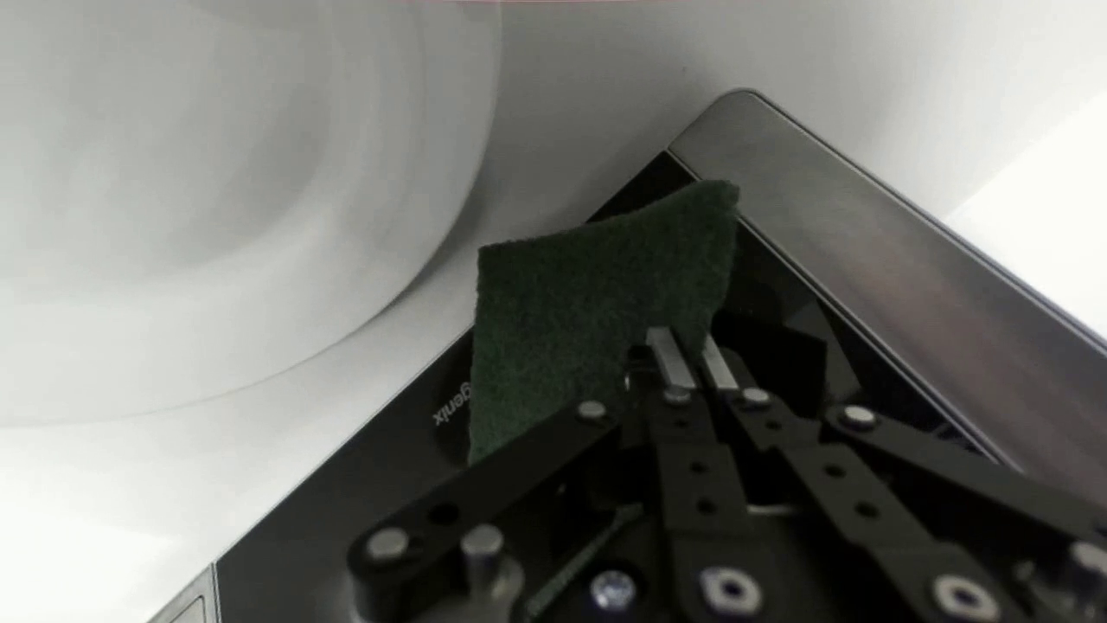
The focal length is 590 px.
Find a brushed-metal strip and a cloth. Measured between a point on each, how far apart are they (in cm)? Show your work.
Brushed-metal strip: pixel (882, 272), depth ≈ 18.5 cm
Cloth: pixel (579, 304), depth ≈ 18.3 cm
Difference in the image plane ≈ 9.5 cm
Depth difference = 18.5 − 18.3 = 0.2 cm
Straight-line distance = √(difference in the image plane² + depth difference²) = √(9.5² + 0.2²) = 9.5 cm
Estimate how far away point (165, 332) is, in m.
0.212
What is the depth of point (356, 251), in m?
0.220
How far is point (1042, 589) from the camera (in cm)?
9.0
